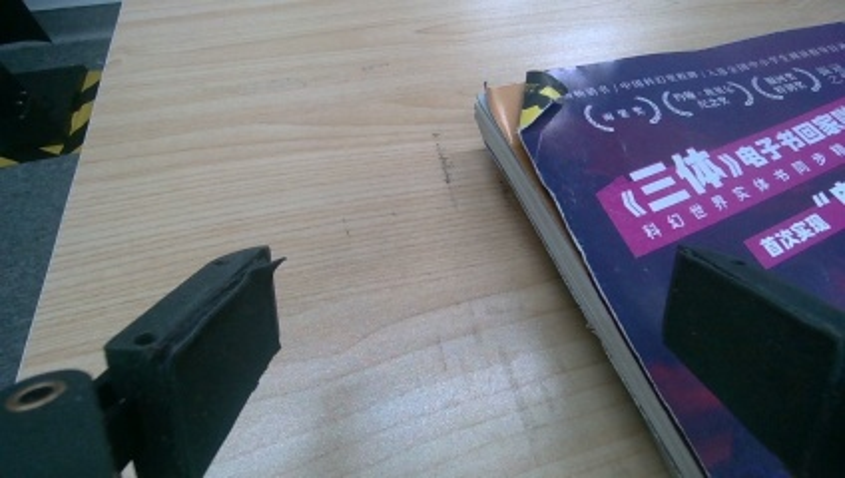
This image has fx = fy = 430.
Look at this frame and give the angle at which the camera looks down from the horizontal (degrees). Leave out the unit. 56
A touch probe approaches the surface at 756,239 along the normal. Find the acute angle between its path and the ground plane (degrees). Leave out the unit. 86
